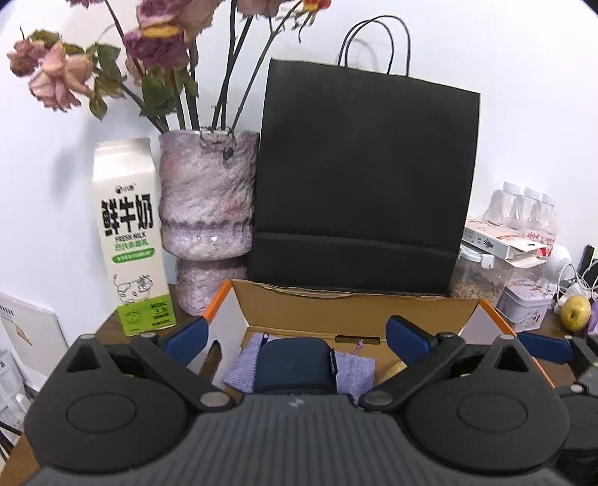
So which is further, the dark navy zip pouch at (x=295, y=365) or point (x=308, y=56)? The farther one is point (x=308, y=56).
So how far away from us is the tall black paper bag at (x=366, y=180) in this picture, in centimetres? 29.2 centimetres, roughly.
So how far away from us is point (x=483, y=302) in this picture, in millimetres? Around 297 millimetres.
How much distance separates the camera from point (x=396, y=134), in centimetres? Its depth is about 27.1 centimetres.
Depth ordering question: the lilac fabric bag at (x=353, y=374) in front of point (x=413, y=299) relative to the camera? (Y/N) Y
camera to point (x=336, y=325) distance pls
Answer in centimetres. I'd estimate 32.9 centimetres.
